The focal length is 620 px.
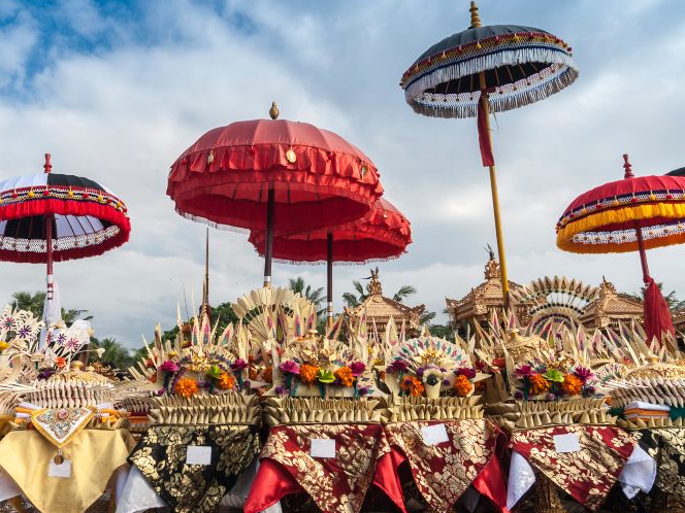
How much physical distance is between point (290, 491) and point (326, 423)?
0.35m

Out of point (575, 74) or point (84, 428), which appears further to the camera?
point (575, 74)

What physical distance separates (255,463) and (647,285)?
6006mm

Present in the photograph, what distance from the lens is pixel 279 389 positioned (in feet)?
10.2

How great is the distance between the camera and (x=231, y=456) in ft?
9.68

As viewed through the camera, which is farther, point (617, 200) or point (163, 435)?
point (617, 200)

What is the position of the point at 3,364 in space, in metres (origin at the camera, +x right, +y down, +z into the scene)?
(-2.00, 0.64, 3.57)

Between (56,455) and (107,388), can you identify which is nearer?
(56,455)

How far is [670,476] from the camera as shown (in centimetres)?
315

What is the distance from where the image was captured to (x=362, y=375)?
319 cm

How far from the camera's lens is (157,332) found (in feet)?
12.4

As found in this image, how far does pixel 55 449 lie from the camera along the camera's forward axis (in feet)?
9.85

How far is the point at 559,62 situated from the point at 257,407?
4464 millimetres

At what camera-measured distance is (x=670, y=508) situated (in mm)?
3173

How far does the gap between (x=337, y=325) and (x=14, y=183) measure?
4898 mm

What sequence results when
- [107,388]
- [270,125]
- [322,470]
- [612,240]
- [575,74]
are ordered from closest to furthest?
[322,470] → [107,388] → [270,125] → [575,74] → [612,240]

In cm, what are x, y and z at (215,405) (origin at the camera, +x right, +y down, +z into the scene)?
(-64, 75, 310)

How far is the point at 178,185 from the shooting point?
4896 mm

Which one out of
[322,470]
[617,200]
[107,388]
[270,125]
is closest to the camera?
[322,470]

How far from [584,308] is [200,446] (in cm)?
838

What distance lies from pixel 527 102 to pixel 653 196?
195cm

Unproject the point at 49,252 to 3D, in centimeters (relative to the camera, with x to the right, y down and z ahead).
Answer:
(-377, -4, 775)

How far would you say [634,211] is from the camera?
743 cm
